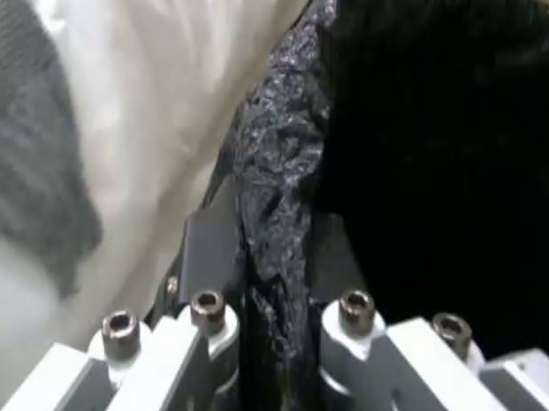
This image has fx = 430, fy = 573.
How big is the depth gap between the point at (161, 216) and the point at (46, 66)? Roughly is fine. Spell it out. eight centimetres
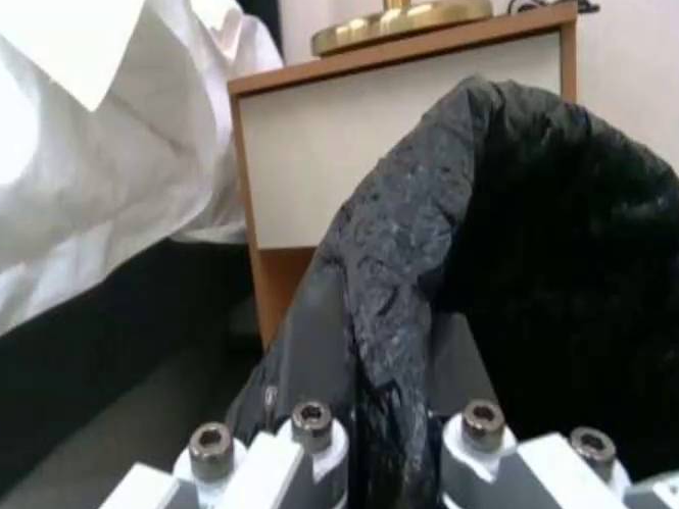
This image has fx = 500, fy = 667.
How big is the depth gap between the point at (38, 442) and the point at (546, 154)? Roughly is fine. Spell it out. thirty centimetres
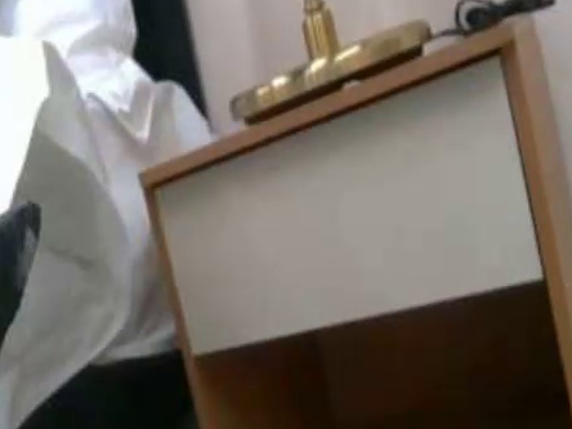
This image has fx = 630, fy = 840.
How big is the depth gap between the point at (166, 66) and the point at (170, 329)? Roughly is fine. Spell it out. twenty-two centimetres
